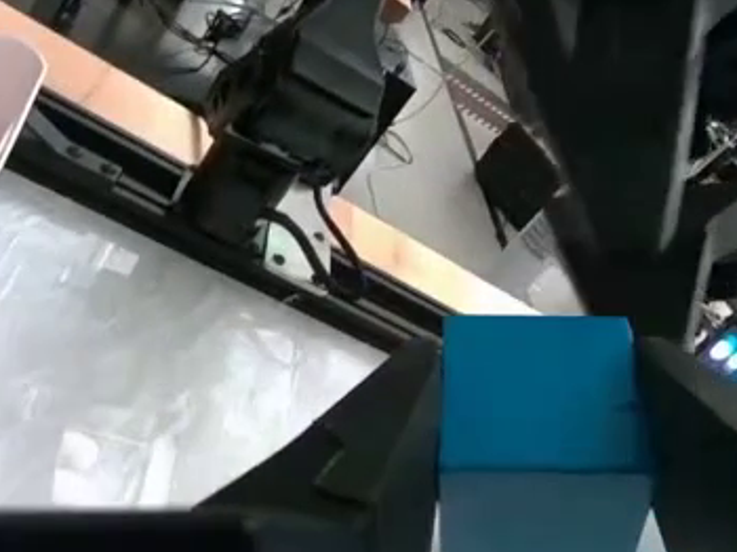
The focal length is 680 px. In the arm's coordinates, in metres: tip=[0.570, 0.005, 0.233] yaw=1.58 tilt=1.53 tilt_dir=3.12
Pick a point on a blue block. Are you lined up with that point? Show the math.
Blue block: at (538, 411)
Going straight down, the gripper lands at: (519, 373)
Error right in the picture ≈ 0.000 m
Error up in the picture ≈ -0.012 m
Picture right, in the arm's axes = (cos(yaw), sin(yaw)) = (cos(1.58), sin(1.58)) = (-0.009, 1.000)
Picture up, in the arm's axes = (-sin(yaw), cos(yaw)) = (-1.000, -0.009)
Move = error right × picture right + error up × picture up = 0.000 × (-0.009, 1.000) + (-0.012) × (-1.000, -0.009) = (0.012, 0.000) m
Goal = tip + move = (0.570, 0.005) + (0.012, 0.000) = (0.582, 0.005) m
Length of the move = √(0.012² + 0.000²) = 0.012 m
Lined up (within 0.02 m)? 0.012 < 0.02, so yes
